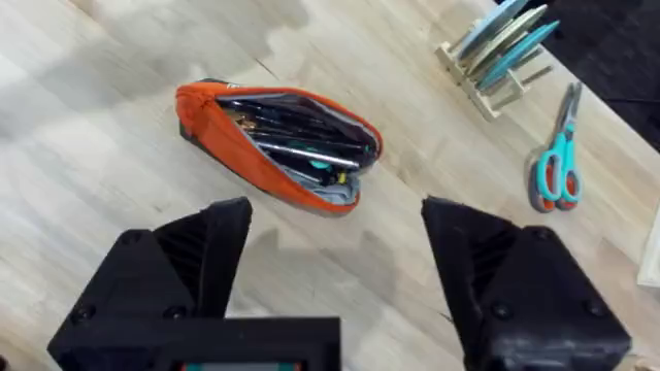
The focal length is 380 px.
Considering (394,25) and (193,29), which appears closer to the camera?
(193,29)

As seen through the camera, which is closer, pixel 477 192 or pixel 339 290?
pixel 339 290

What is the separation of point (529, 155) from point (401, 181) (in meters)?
0.20

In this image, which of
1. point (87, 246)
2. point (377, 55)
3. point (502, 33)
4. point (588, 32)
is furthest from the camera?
point (588, 32)

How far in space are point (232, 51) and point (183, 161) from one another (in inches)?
5.88

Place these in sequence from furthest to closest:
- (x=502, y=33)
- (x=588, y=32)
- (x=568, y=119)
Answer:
(x=588, y=32), (x=568, y=119), (x=502, y=33)

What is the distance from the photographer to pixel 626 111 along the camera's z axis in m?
1.73

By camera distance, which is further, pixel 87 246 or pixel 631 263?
pixel 631 263

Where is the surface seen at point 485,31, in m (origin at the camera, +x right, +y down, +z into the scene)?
(0.178, -0.176, 0.445)

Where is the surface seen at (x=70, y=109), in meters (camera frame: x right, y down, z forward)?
(-0.291, -0.078, 0.415)

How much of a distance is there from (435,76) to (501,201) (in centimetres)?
19.6

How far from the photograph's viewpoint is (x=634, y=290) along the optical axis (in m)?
0.55

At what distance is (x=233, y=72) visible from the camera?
462mm

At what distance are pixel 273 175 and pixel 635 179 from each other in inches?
22.20

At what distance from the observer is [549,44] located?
1677 millimetres

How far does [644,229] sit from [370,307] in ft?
1.47

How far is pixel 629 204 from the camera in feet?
1.88

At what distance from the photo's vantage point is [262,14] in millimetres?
480

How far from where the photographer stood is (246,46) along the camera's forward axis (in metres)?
0.47

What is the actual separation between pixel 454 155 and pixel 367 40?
195mm

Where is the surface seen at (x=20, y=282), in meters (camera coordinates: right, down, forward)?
(-0.320, 0.105, 0.383)

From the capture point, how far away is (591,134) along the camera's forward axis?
57.3cm

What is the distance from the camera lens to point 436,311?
1.576ft
